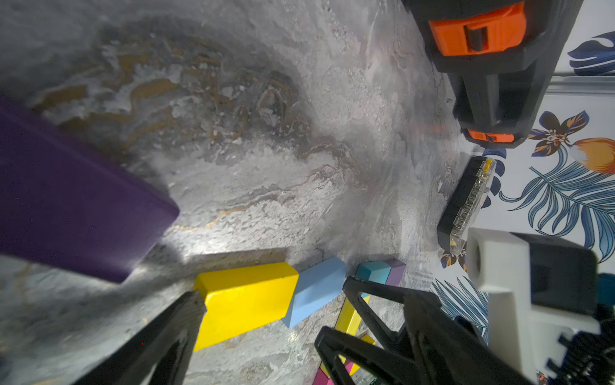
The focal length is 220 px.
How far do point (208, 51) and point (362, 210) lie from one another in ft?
0.550

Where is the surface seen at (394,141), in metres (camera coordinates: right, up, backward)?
(0.089, 0.037, -0.208)

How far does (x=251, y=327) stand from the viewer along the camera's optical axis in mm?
126

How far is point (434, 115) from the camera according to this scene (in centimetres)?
25.8

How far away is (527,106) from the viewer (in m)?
0.250

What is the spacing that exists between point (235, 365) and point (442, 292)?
27.67 inches

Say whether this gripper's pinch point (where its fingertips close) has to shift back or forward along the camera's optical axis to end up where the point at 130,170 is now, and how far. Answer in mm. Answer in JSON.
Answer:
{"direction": "back", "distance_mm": 18}

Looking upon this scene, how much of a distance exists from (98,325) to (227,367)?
3.41 inches

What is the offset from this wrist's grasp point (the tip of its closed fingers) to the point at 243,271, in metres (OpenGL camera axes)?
(-0.033, 0.004, -0.026)

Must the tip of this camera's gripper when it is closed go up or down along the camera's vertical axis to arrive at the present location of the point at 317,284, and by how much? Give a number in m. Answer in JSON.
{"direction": "down", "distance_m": 0.021}

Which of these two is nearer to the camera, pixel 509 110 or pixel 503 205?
pixel 509 110

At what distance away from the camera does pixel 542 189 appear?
54.0 cm

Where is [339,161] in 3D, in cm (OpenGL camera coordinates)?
(2.7, 1.4, -15.8)

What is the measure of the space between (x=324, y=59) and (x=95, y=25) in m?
0.097

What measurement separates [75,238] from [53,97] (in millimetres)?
38

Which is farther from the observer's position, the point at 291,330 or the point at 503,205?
the point at 503,205

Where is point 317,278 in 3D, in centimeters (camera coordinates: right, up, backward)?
(1.2, -6.8, -16.3)

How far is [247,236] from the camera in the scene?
0.395ft

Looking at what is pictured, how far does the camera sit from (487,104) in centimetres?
22.9

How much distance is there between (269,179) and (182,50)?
0.213 feet

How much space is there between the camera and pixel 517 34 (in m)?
0.138

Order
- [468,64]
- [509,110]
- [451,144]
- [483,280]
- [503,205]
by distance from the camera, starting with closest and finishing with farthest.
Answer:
[483,280] → [468,64] → [509,110] → [451,144] → [503,205]

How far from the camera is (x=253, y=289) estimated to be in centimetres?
11.7

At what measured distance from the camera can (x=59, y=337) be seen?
7.7cm

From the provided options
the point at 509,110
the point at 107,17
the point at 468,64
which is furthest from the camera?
the point at 509,110

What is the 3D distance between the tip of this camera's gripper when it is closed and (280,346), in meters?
0.110

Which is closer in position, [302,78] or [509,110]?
[302,78]
